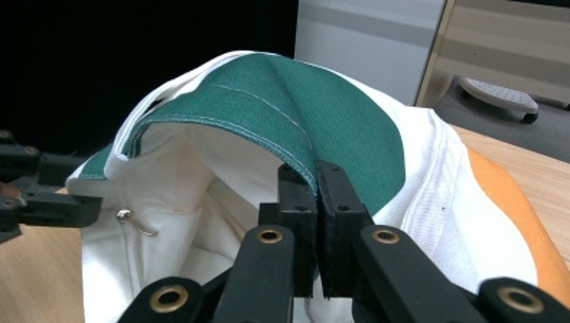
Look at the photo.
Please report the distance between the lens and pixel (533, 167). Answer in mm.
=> 423
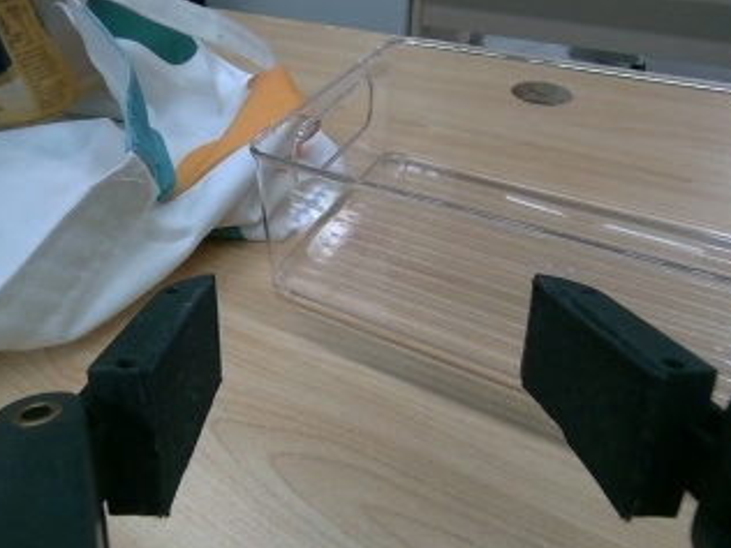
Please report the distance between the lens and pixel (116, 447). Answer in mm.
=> 67
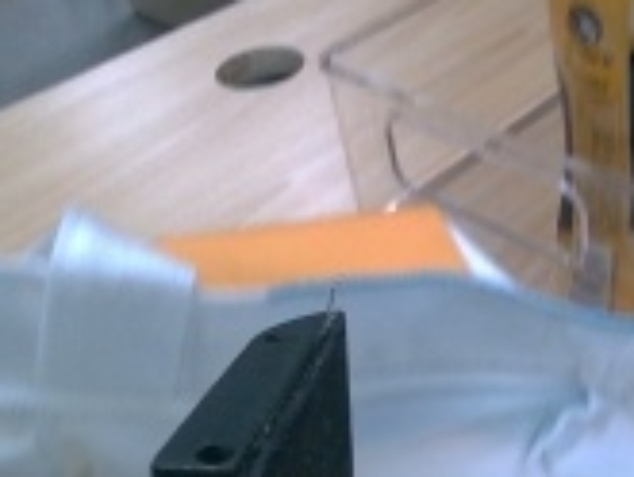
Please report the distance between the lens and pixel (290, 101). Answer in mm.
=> 456
